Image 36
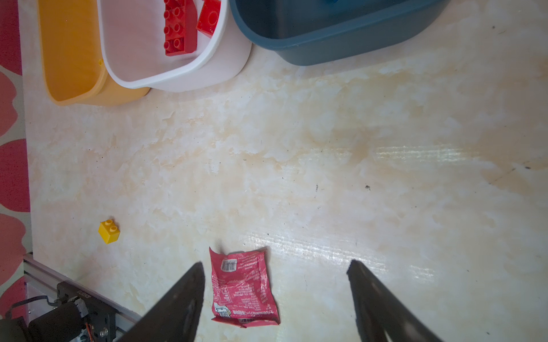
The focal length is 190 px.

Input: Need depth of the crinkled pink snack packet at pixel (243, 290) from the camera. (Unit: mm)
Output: 207 millimetres
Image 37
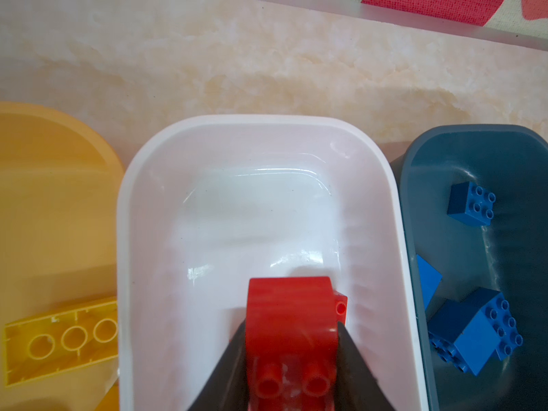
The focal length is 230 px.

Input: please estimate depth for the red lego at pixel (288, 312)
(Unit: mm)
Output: 78 millimetres
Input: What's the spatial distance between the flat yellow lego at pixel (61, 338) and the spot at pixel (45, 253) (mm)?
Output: 56 millimetres
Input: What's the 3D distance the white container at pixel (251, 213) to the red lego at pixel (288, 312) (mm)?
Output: 121 millimetres
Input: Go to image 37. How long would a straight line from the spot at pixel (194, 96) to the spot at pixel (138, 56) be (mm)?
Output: 53 millimetres
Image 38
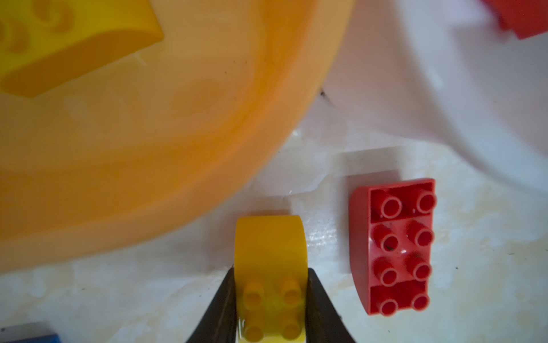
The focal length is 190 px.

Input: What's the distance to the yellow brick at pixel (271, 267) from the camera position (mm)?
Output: 81 millimetres
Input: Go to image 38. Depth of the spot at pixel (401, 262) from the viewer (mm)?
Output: 93 millimetres
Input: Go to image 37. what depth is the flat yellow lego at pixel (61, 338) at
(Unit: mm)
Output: 152 millimetres
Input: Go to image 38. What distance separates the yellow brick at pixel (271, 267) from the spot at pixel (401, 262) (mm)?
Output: 64 millimetres
